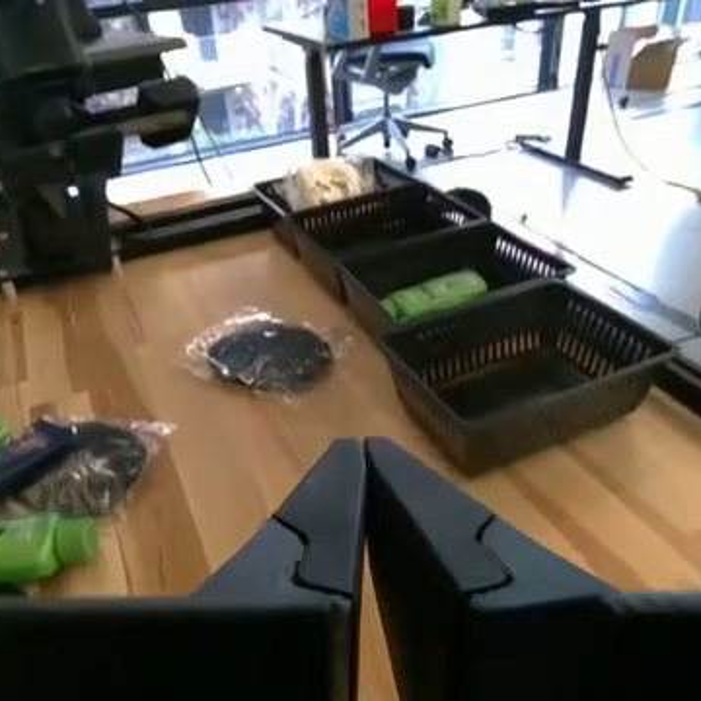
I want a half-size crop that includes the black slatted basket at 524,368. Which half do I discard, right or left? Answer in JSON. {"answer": "left"}
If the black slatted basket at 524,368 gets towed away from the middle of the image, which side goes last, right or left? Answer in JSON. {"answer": "left"}
